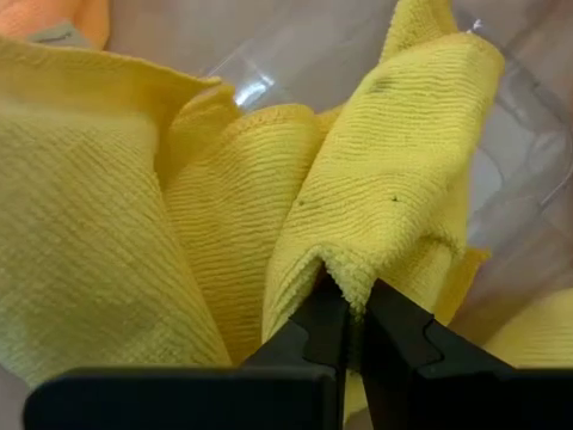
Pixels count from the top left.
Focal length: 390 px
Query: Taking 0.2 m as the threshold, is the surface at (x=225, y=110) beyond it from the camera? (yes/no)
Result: no
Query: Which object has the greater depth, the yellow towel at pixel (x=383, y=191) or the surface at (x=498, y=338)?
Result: the surface at (x=498, y=338)
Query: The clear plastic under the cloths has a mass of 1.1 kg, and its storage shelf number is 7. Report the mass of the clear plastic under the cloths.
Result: The clear plastic has a mass of 1.1 kg.
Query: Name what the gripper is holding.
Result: A yellow cloth
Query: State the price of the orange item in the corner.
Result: Can't tell from the photo
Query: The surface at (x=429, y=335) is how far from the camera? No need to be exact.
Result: 0.07 m
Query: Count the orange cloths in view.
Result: There is one orange cloth in view.
